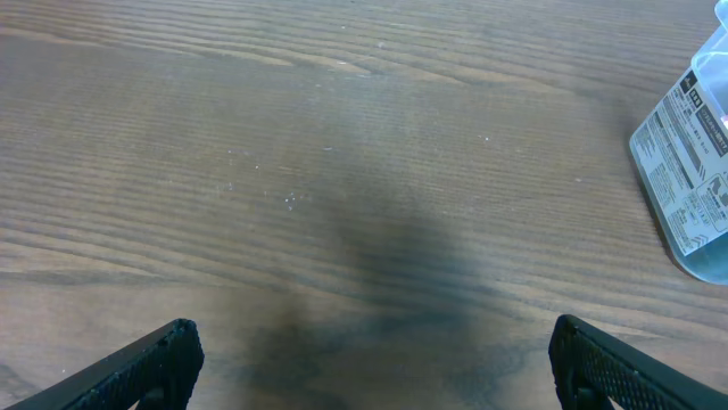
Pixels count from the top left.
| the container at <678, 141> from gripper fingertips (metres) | 0.22 |
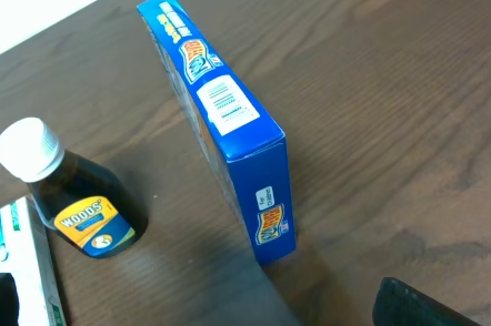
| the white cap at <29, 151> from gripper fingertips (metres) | 0.13 |
